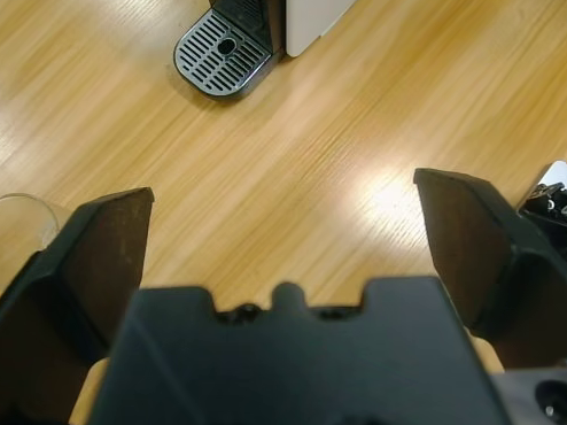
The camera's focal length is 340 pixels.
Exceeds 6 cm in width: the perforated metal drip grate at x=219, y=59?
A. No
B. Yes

B. Yes

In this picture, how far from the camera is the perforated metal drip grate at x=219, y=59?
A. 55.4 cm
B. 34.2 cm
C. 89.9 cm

B. 34.2 cm

